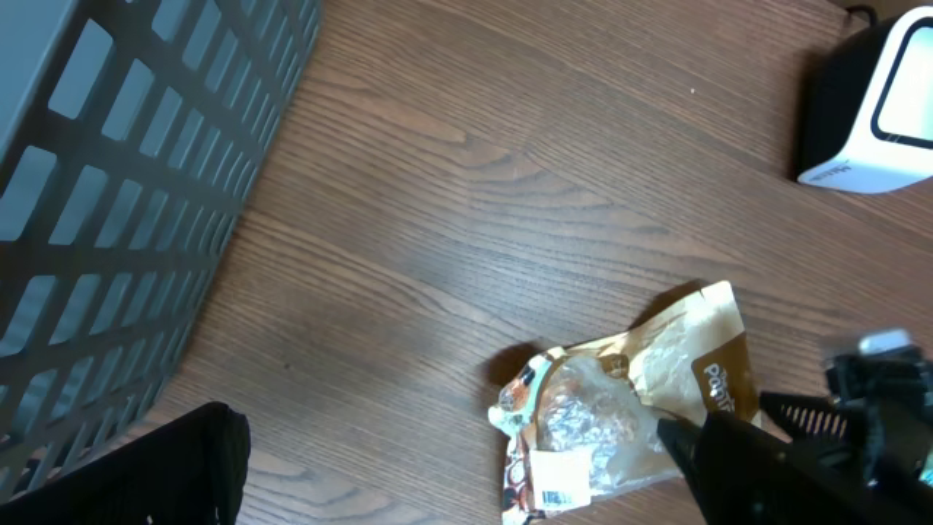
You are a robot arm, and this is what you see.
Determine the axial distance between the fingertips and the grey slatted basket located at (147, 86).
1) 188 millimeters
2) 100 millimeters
2)
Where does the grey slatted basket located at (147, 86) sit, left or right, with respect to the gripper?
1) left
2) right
1)
